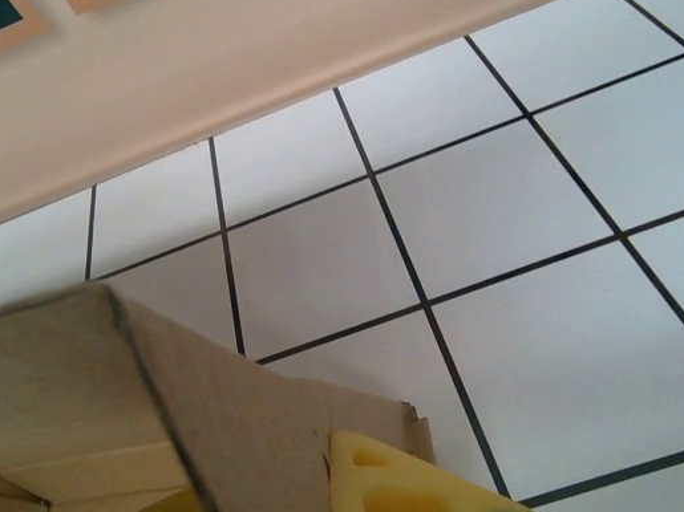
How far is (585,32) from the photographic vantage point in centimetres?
35.3

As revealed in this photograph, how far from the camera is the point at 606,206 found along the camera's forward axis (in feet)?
0.898

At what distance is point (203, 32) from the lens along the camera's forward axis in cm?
36.7

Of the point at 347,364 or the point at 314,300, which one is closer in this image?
the point at 347,364

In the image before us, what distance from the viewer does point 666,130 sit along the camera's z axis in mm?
291

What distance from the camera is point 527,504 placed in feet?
0.670

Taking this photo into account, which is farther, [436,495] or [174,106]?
[174,106]

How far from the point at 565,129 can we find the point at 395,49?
148 millimetres

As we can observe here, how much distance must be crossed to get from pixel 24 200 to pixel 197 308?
0.217 meters

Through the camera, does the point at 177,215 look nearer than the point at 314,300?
No

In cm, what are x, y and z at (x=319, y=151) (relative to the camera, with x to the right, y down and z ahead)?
(-1.6, -7.0, 35.3)

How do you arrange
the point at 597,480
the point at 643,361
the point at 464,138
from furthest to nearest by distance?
the point at 464,138 → the point at 643,361 → the point at 597,480

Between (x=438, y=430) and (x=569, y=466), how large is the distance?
5.2cm

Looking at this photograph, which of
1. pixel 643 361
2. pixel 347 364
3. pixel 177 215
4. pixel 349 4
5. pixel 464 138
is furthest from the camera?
pixel 349 4

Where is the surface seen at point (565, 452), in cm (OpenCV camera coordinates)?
(8.9, 7.9, 21.2)

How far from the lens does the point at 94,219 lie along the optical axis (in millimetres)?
376

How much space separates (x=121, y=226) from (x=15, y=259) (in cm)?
9.0

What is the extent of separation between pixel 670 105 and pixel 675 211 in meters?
0.075

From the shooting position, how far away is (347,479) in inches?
2.87

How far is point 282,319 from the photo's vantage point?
0.284 metres

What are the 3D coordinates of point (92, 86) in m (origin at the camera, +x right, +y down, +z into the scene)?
(-0.183, -0.124, 0.376)

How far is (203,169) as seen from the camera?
0.375 meters
